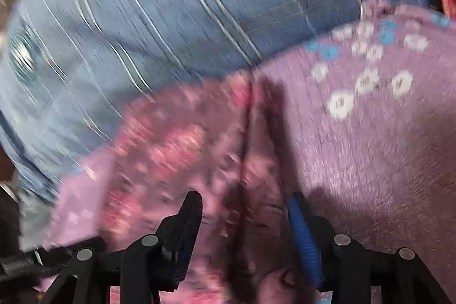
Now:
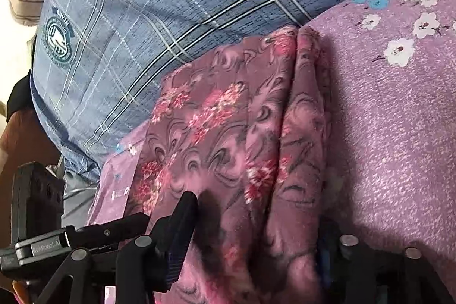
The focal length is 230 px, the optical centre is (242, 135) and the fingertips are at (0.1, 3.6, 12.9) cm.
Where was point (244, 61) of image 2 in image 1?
[203, 104]
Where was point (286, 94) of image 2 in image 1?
[244, 142]
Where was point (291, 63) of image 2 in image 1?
[247, 112]
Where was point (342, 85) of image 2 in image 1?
[289, 132]
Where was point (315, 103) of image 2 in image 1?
[268, 150]
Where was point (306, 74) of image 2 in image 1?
[260, 124]
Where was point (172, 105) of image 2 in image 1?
[135, 138]
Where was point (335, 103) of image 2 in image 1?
[283, 148]
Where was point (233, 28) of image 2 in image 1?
[194, 66]
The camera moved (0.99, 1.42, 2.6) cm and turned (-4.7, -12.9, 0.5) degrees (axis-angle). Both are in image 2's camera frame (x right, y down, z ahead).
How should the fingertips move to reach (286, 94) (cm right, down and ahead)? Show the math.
Match in image 1: (244, 142)
Lens distortion: small
Without the rotation = (244, 142) rotated by (4.7, 12.9, -0.5) degrees = (297, 123)
Shift in y = 123 - 94 = 29 px
Pixels from centre = 123 - 135 = -12 px
Depth = (focal length × move down - pixels from centre × move ahead) / shift = (230 × 1.42 - (-12) × 2.6) / 29 = (326.6 - (-31.2)) / 29 = 357.8 / 29 = 12.3 cm
Right of the camera = (x - centre x) × depth / focal length = (286 - 242) × 12.3 / 230 = 2.4 cm
Down from the camera = (y - centre y) × depth / focal length = (94 - 135) × 12.3 / 230 = -2.2 cm
From the fingertips = (right, down, depth) - fingertips = (2.4, -2.2, 12.3) - (0.1, 3.6, 12.9) = (2.3, -5.8, -0.6) cm
Is that point where the fingertips would close? no
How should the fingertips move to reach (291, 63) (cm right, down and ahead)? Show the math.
Match in image 1: (247, 112)
Lens distortion: too large to triangulate
Estimated depth ≈ 13.7 cm
Right of the camera ≈ 3.1 cm
Down from the camera ≈ -4.5 cm
From the fingertips = (right, down, depth) - fingertips = (3.1, -4.5, 13.7) - (0.1, 3.6, 12.9) = (3.0, -8.1, 0.8) cm
Is that point where the fingertips would close? no
